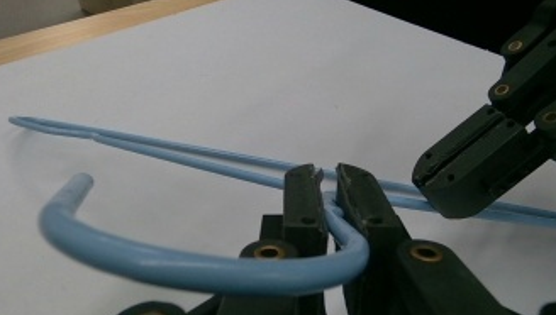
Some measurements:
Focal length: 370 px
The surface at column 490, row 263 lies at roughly 7.4 inches from the camera.
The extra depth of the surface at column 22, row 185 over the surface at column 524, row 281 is 1.1 inches.
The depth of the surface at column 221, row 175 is 8.9 inches.
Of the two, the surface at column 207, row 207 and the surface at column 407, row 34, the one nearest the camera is the surface at column 207, row 207.
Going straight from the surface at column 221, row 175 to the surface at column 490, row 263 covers 6.2 inches.
